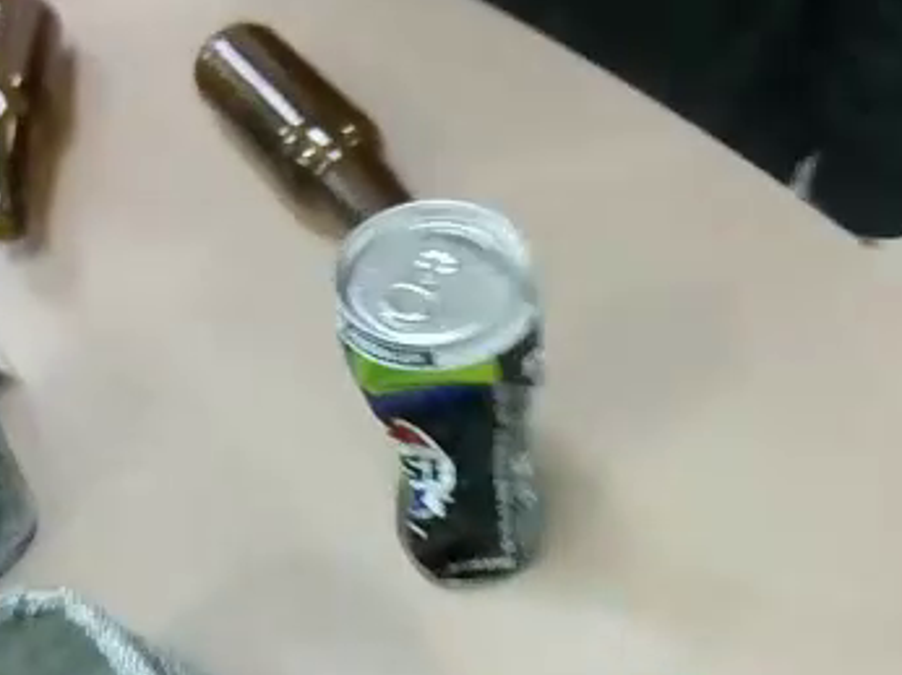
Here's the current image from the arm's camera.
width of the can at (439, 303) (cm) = 4.7
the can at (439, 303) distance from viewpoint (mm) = 243
